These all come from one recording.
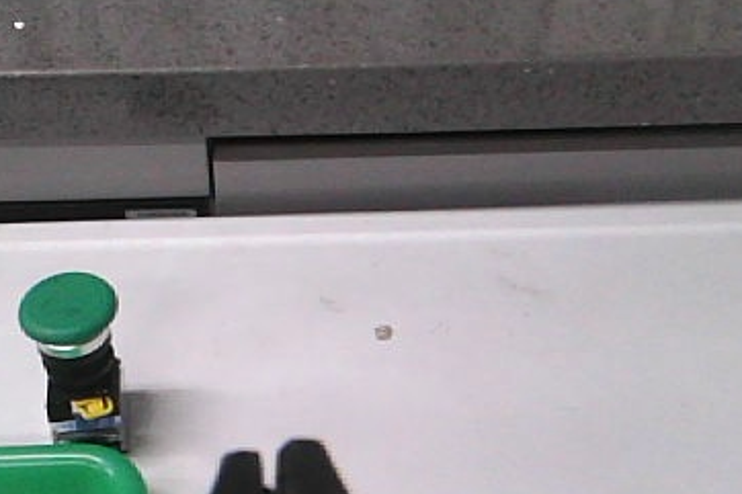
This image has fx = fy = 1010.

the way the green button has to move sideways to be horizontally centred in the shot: right.
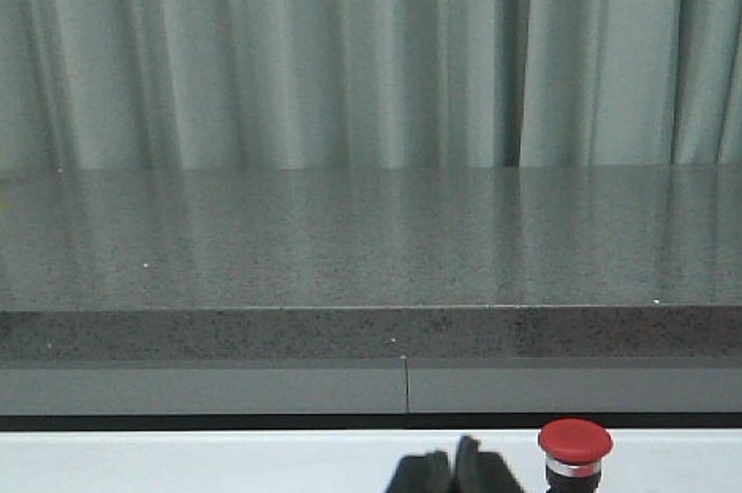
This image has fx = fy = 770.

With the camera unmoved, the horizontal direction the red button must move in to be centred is left.
